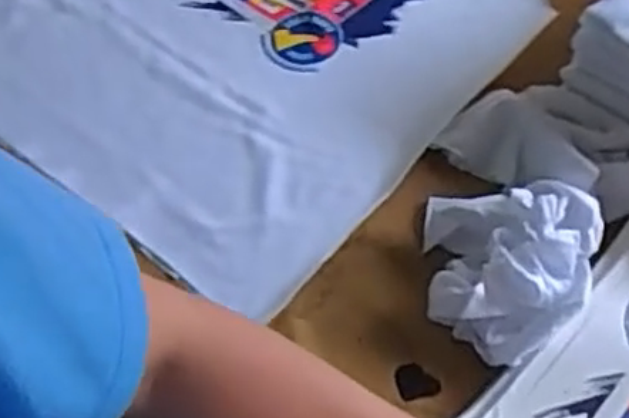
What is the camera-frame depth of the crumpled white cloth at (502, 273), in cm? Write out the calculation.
Edge pixels: (513, 188), (513, 366)
Actual size across the view: about 14.6 cm
Size in the image = 366 - 188 = 178 px
Focal length: about 910 px
Depth = focal length * actual size / size in the image = 910 * 14.6 / 178 = 74.6 cm
